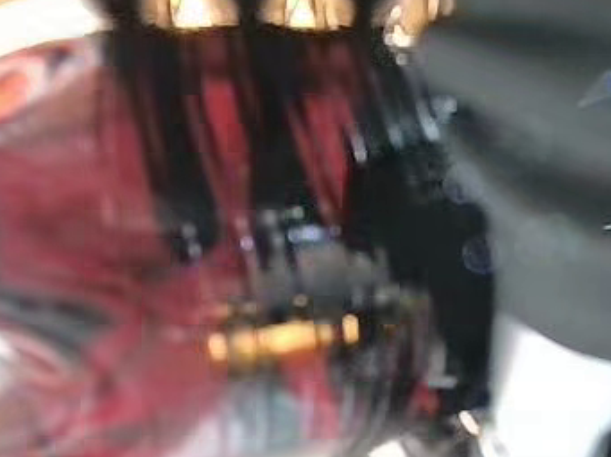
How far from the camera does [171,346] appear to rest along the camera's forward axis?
0.260 ft

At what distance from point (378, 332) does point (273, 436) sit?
0.072 feet

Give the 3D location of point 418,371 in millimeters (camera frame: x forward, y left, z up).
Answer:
(78, -16, -21)

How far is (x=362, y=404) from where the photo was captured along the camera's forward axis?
0.078m

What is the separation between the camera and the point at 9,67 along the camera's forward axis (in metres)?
0.073

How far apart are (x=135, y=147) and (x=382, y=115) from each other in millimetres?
34

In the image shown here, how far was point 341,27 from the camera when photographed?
78 mm

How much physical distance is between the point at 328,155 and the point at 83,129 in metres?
0.033

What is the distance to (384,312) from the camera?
8.3 cm

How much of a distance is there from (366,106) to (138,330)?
0.148 feet

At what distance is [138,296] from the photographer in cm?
7.9

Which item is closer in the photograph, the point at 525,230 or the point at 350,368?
the point at 525,230

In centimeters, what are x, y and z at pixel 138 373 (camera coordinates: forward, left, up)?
(7.8, 2.4, -2.1)

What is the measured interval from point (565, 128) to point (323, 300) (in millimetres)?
42

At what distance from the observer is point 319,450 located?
76 mm

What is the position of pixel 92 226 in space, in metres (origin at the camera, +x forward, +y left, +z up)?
(0.077, 0.028, 0.000)

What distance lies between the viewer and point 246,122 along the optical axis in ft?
0.274

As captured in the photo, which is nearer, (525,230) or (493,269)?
(525,230)

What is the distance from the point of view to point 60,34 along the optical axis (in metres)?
0.074

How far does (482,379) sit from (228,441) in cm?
4.0
